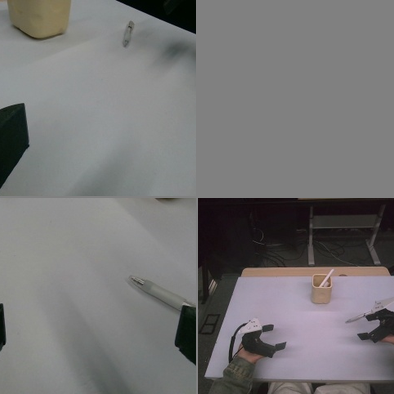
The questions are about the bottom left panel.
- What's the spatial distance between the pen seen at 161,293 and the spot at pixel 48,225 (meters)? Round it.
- Best guess: 0.16 meters.
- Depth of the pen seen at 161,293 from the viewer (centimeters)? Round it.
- Estimated at 18 centimeters.
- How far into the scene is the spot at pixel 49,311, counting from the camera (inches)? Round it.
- Its depth is about 7 inches.
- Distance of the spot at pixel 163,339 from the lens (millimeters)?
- Its depth is about 167 millimeters.
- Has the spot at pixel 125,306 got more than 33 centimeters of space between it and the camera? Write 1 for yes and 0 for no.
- 0
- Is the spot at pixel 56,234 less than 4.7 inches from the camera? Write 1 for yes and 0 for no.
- 0
